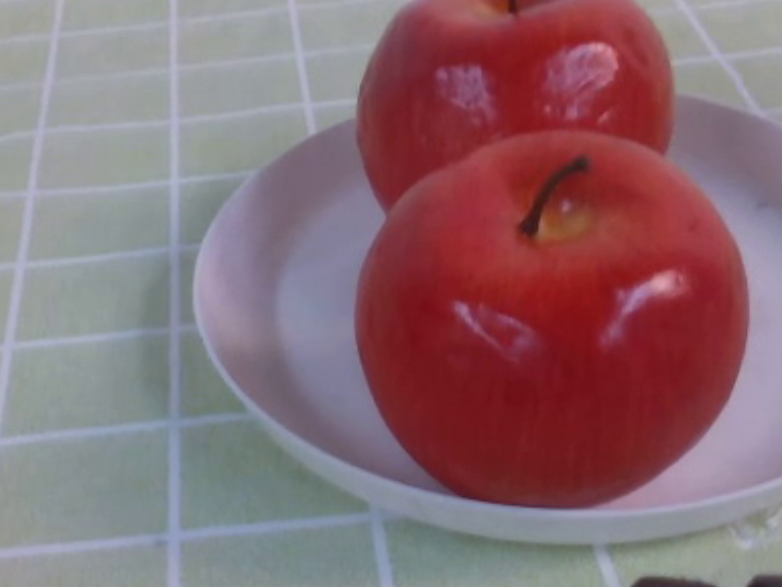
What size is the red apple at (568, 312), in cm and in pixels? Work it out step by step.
Physical size ≈ 7.9 cm
Opposite edges: (379, 411), (727, 230)
Size in pixels = √((727 − 379)² + (411 − 230)²) = 392 px
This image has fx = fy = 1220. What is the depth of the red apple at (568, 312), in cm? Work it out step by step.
Depth = focal length × physical size ÷ size in pixels = 1220 × 7.9 ÷ 392 = 24.6 cm
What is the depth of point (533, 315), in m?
0.23
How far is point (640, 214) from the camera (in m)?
0.24
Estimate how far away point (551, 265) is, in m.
0.23
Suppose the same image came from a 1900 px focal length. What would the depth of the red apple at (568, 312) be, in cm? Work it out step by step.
Depth = focal length × physical size ÷ size in pixels = 1900 × 7.9 ÷ 392 = 38.3 cm
